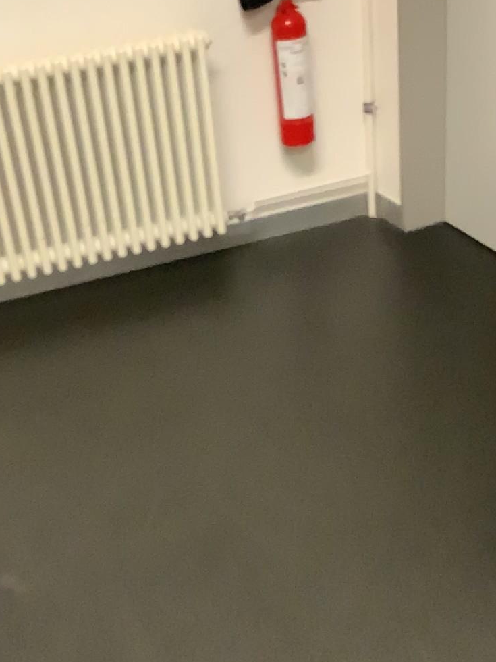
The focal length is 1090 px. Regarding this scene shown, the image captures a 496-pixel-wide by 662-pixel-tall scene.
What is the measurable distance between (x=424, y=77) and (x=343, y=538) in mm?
1724

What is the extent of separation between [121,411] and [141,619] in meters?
0.75

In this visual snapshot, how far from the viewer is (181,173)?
128 inches

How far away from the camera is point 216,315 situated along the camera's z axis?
312 centimetres

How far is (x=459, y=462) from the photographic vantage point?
7.77 ft

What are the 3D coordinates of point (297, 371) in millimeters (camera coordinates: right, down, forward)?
(129, 103, 2792)

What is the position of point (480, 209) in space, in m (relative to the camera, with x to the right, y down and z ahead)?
(0.71, -0.37, 3.32)

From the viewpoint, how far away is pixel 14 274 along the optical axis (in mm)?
3224

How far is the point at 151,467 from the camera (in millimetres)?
2472

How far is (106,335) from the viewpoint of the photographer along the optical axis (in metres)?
3.07

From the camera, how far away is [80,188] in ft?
10.4

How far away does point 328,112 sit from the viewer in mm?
3560

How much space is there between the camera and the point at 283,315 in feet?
10.1

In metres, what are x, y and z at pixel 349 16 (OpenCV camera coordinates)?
(0.31, -0.98, 3.44)
